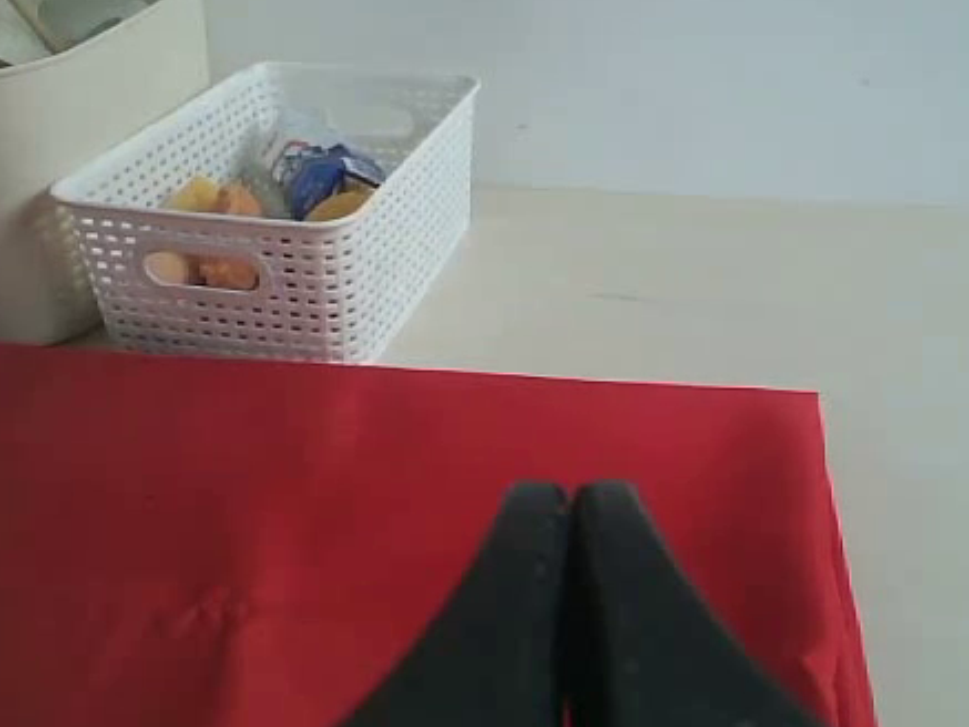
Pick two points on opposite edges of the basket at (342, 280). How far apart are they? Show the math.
Physical size ≈ 22.5 cm
Edges: (56, 198), (467, 222)
Apparent size = √((467 − 56)² + (222 − 198)²) = 412 px
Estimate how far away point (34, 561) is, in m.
0.393
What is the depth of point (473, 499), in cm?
42.1
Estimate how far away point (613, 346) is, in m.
0.542
